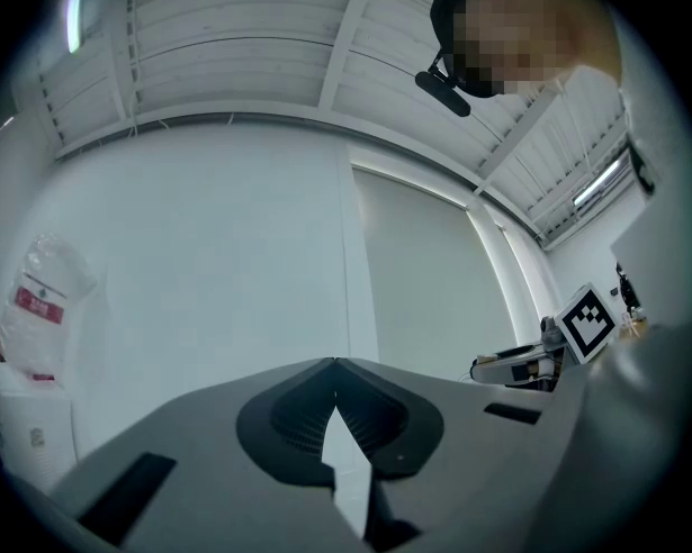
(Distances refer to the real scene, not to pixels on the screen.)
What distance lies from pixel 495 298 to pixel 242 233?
1739mm

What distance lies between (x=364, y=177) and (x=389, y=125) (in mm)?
610

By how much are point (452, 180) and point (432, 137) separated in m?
0.522

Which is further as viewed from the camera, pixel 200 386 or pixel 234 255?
pixel 234 255

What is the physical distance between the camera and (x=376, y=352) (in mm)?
503

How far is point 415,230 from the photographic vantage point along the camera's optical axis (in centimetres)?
112.7

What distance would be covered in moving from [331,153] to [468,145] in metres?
1.549

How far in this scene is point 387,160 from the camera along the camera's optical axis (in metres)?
1.247

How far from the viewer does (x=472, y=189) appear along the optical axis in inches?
65.88

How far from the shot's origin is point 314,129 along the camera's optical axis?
1.145 meters

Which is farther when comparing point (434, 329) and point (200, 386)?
point (434, 329)

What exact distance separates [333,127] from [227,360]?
1.777 m

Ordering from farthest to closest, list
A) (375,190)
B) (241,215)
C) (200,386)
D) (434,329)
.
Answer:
1. (375,190)
2. (434,329)
3. (241,215)
4. (200,386)

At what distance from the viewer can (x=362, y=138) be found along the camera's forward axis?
1295 millimetres

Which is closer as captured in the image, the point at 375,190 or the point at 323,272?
the point at 323,272

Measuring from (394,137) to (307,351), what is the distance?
5.375 feet

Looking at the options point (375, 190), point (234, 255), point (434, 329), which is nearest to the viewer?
point (234, 255)

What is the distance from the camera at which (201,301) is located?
1.333ft

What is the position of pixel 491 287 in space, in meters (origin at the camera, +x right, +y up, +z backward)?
(1.212, -0.091, -1.176)

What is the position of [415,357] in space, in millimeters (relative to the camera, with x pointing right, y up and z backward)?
(319, -372, -703)

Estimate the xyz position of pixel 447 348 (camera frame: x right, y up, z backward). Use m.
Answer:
(0.529, -0.378, -0.776)

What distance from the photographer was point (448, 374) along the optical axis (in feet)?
2.331

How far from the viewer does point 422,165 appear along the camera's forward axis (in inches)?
55.58
